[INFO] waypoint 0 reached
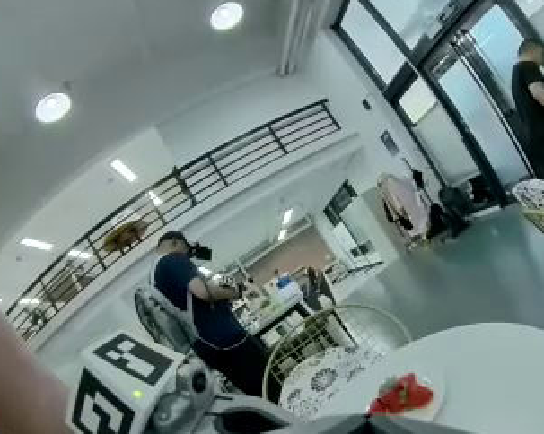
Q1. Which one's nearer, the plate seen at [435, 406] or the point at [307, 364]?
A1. plate seen at [435, 406]

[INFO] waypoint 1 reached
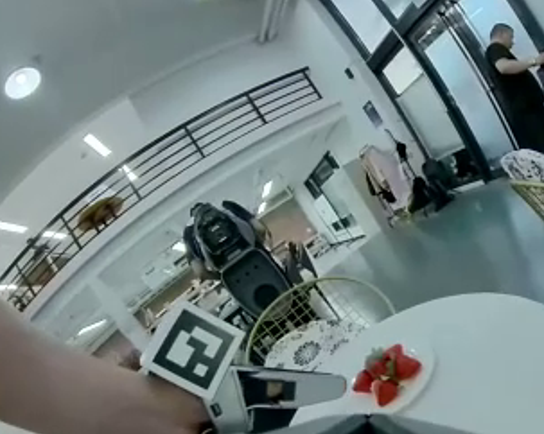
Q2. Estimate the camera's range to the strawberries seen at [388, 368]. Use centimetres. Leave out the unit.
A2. 34

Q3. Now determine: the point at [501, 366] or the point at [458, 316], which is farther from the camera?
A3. point at [458, 316]

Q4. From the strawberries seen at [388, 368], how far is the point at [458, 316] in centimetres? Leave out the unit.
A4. 16

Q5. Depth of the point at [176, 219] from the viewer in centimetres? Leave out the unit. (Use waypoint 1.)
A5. 463

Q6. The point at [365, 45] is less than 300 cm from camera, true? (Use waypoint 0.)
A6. No

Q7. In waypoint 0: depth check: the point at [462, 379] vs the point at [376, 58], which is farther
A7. point at [376, 58]

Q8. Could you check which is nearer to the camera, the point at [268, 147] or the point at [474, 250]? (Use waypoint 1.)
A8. point at [474, 250]

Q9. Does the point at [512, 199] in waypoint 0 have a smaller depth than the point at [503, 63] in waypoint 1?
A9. No

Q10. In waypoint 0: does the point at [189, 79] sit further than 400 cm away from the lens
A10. Yes

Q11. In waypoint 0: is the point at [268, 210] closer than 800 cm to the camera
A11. Yes

